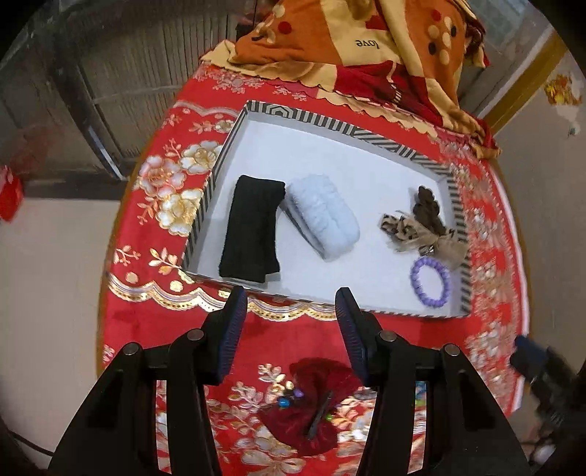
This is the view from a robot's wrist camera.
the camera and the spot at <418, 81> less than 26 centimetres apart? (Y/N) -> N
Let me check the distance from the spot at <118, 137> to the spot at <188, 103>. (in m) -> The direct distance between the spot at <118, 137> and the spot at <188, 103> works out to 0.90 metres.
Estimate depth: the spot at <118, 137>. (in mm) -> From the viewpoint of this photo, the spot at <118, 137> is 776 millimetres away.
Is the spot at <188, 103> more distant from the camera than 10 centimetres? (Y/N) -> Y
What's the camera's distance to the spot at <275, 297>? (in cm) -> From where the picture was taken, the spot at <275, 297> is about 21 centimetres away.
